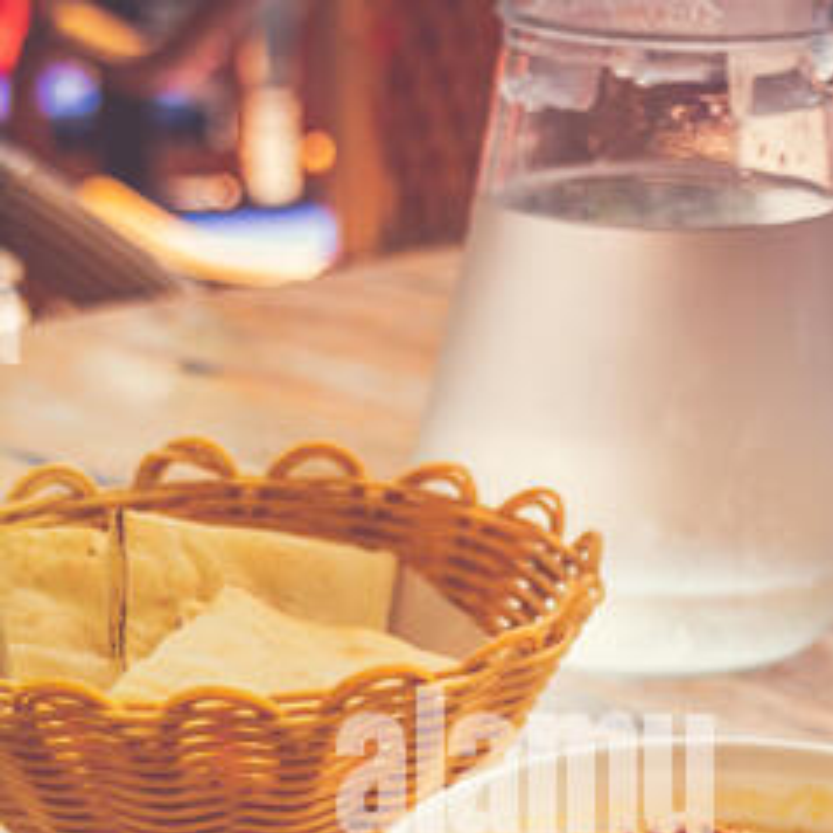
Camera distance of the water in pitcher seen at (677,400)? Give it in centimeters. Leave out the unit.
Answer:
79.5
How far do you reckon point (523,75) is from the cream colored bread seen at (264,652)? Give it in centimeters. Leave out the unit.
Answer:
19.2
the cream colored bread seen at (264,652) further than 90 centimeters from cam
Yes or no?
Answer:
No.
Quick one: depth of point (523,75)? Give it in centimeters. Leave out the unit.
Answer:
80.5
